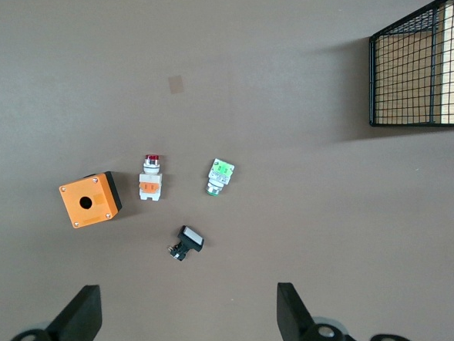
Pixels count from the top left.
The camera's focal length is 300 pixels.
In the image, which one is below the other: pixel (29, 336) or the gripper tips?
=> pixel (29, 336)
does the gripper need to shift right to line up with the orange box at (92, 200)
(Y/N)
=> N
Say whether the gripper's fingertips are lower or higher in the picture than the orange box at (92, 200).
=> lower
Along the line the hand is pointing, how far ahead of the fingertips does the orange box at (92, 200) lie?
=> 13.3 inches
